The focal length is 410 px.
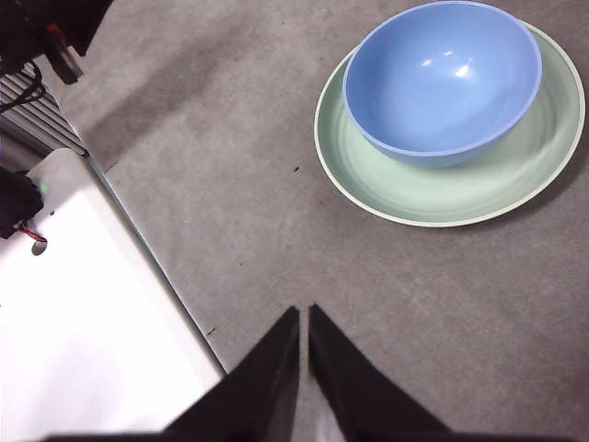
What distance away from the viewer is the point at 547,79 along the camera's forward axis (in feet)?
1.10

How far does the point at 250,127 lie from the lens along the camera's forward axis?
16.09 inches

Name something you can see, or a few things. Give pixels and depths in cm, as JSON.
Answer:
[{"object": "white panel", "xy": [84, 342], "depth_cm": 37.0}, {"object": "green plate", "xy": [479, 184], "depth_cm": 30.9}]

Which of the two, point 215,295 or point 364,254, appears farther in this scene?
point 215,295

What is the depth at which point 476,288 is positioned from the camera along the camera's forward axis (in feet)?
0.96

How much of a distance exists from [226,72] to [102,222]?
20.2cm

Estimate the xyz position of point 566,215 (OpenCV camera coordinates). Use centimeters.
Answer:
(18.5, -0.3, 29.2)

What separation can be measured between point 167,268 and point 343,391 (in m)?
0.33

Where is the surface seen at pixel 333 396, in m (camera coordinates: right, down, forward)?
(0.006, 0.034, 0.080)

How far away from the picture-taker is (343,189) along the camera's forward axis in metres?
0.33

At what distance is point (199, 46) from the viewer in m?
0.47

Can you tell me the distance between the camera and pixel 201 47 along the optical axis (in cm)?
47.2

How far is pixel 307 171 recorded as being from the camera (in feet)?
1.22

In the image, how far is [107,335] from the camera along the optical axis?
0.37 m

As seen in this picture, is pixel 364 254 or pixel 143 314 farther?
pixel 143 314

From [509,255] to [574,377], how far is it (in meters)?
0.08

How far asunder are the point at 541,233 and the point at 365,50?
19.2cm

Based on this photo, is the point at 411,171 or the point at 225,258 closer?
the point at 411,171
